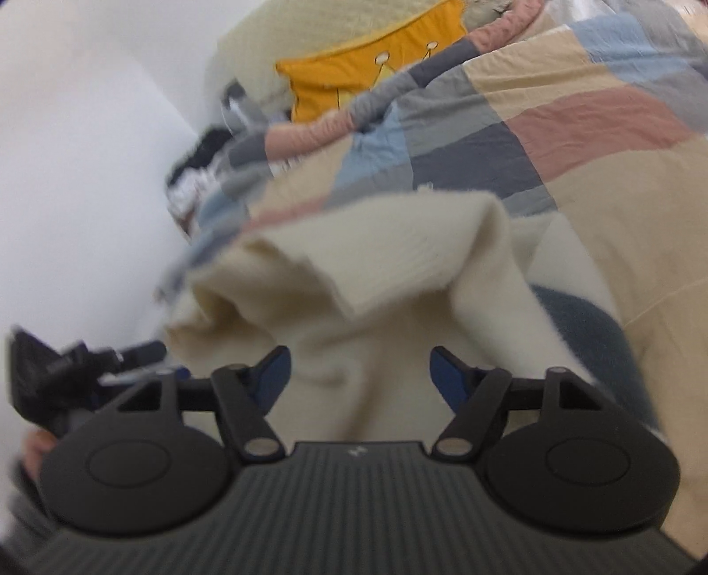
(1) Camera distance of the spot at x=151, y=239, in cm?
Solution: 124.8 centimeters
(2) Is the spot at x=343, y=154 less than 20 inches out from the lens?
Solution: Nope
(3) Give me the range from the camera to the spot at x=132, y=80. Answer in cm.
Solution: 118.4 centimeters
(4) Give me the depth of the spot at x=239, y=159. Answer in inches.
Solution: 33.3 inches
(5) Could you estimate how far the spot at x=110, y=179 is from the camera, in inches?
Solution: 43.4 inches
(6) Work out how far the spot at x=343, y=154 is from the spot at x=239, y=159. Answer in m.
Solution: 0.341 meters
